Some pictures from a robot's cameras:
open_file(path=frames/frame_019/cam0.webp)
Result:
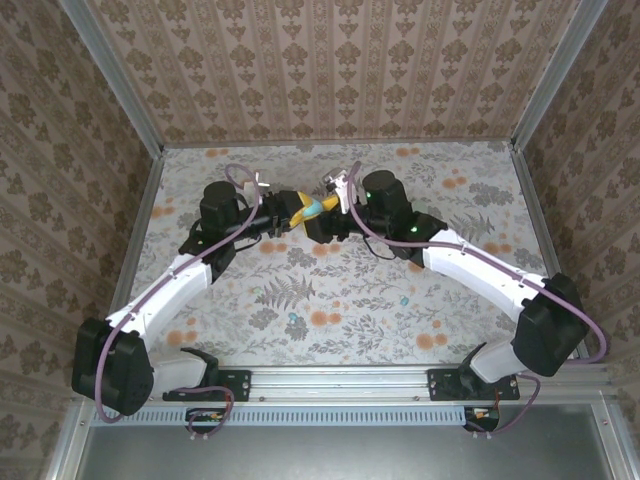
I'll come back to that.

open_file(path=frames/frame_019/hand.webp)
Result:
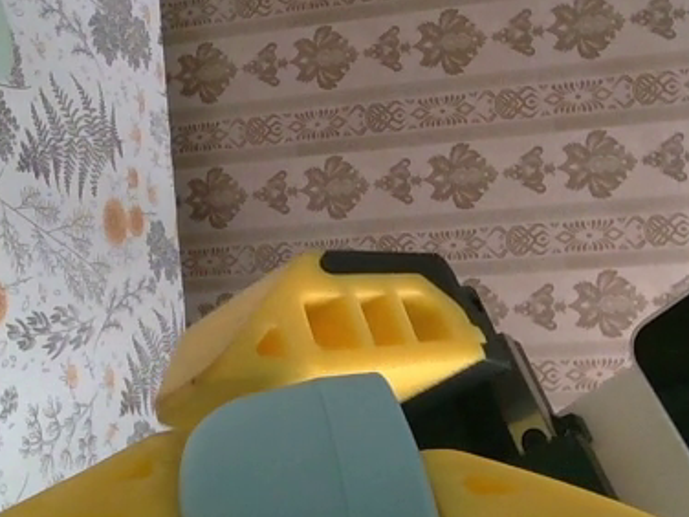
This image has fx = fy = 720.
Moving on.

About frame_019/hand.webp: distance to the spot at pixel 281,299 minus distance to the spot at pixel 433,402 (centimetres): -4
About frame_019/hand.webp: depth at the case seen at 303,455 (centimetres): 8
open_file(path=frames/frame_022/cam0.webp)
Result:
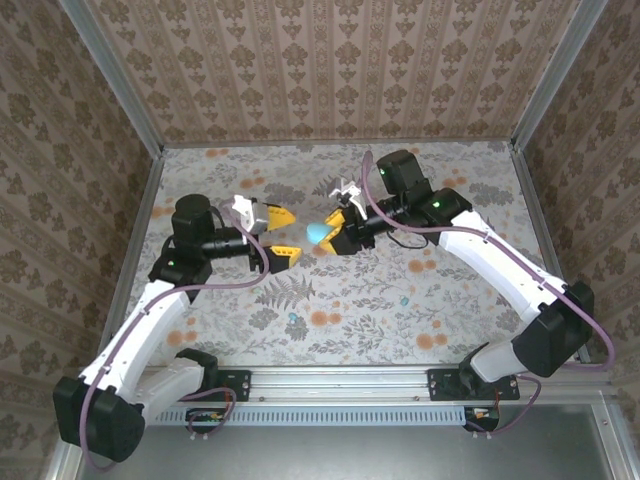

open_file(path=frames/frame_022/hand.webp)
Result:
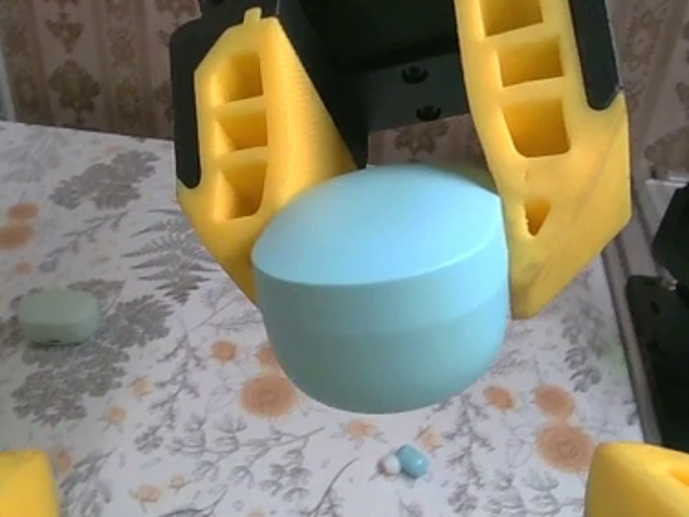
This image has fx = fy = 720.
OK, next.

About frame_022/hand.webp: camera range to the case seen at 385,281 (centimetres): 10
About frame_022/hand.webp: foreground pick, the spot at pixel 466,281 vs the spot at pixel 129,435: spot at pixel 466,281
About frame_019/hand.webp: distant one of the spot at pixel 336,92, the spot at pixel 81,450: spot at pixel 336,92
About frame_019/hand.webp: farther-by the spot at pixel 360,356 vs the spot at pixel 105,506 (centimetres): 5
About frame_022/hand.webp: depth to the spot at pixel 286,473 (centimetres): 45
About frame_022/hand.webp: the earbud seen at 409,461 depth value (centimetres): 46
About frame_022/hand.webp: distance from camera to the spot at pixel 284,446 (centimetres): 47
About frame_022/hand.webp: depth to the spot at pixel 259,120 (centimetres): 14
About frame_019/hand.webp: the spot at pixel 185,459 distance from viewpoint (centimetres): 8
